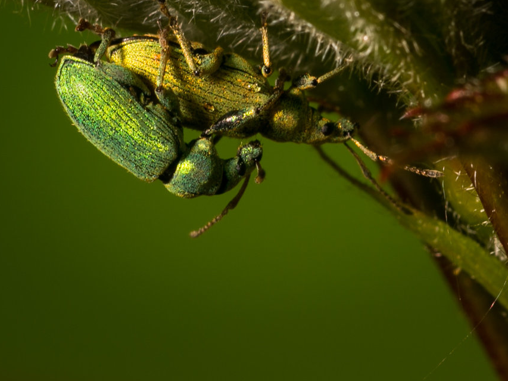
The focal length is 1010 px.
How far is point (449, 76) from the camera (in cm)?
2.3
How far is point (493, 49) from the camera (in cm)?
2.3
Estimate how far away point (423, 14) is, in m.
0.022
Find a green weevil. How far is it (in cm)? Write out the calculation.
Pixel: (227, 89)
Edge pixels: (76, 28), (442, 174)
Apparent size = sqrt((442 - 76)^2 + (174 - 28)^2) = 394 px
True size: about 1.1 cm
Distance from the camera = focal length * true size / apparent size = 1010 * 1.1 / 394 = 2.8 cm
